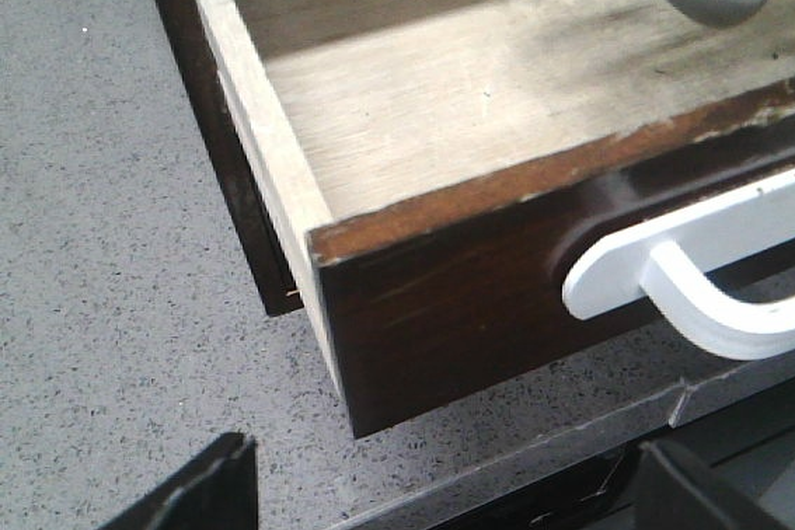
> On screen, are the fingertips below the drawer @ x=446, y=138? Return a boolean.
true
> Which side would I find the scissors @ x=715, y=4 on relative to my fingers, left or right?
right
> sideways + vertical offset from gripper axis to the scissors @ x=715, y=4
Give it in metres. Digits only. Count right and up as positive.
[0.097, 0.079]
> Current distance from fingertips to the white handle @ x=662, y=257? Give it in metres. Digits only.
0.077
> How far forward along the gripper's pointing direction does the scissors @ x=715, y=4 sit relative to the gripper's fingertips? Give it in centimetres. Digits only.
16.8
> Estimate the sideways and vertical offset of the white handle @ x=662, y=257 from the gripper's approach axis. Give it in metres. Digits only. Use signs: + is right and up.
[0.050, 0.023]
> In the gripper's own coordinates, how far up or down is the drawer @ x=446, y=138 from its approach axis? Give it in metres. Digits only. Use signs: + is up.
0.032
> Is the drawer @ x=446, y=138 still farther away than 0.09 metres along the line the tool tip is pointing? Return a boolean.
true
